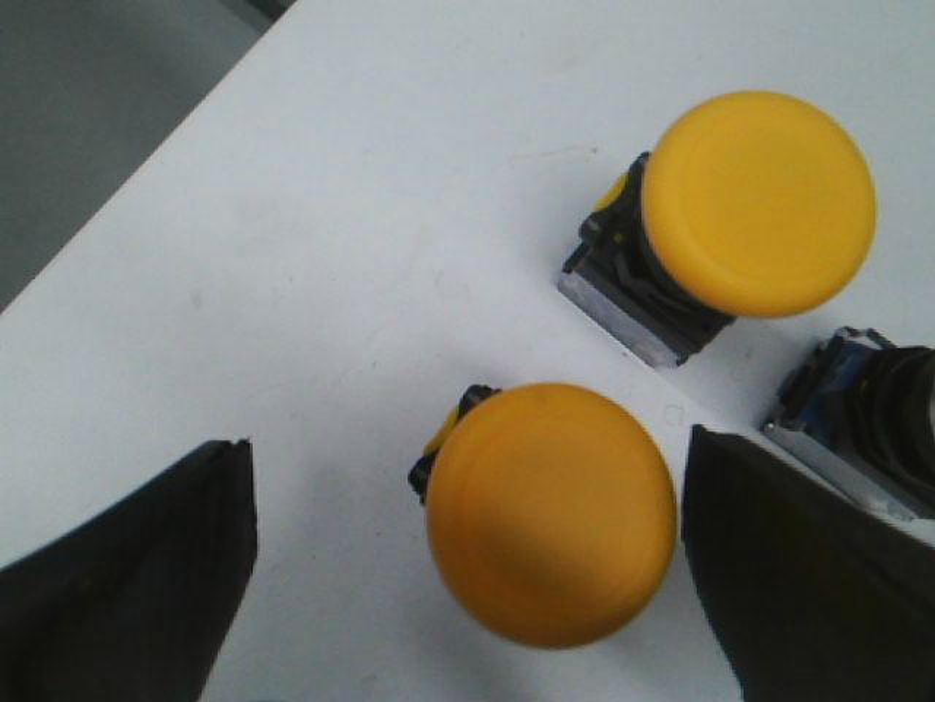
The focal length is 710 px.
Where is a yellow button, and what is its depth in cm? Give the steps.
Position in the image: (550, 505)
Endpoints: (551, 383), (551, 645)
Span in pixels = 645 - 383 = 262 px
Actual span: about 3.8 cm
Depth = focal length * actual span / span in pixels = 710 * 3.8 / 262 = 10.3 cm
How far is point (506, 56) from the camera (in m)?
0.202
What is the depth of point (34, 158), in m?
0.995
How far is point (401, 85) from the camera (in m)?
0.199
